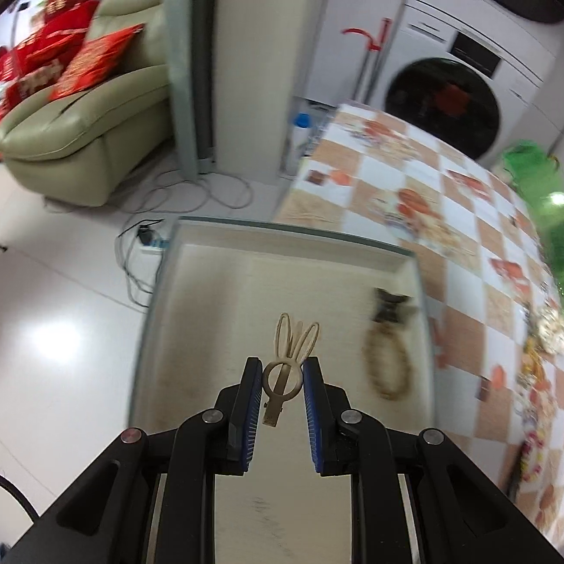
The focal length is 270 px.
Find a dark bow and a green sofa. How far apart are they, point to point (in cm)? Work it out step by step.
Dark bow: pixel (387, 306), depth ≈ 22.6 cm
Green sofa: pixel (90, 113), depth ≈ 42.4 cm
Offset in the image plane ≈ 75.6 cm
Depth offset = 42.4 - 22.6 = 19.8 cm
Distance = √(offset in the image plane² + depth offset²) = √(75.6² + 19.8²) = 78.1 cm
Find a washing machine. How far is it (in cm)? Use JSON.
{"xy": [445, 95], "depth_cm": 64.3}
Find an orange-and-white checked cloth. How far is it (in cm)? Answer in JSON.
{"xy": [431, 208], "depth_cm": 30.7}
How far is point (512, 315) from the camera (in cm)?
25.7
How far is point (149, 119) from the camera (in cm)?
67.9
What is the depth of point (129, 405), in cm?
13.6
